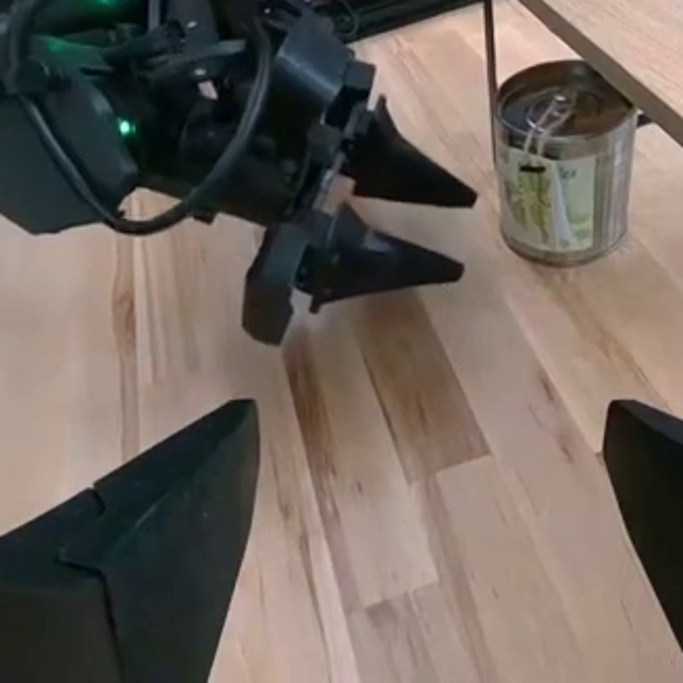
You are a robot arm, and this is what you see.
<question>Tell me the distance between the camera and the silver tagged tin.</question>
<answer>0.35m</answer>
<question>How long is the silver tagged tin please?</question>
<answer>0.11m</answer>
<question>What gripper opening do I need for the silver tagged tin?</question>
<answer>0.07m</answer>
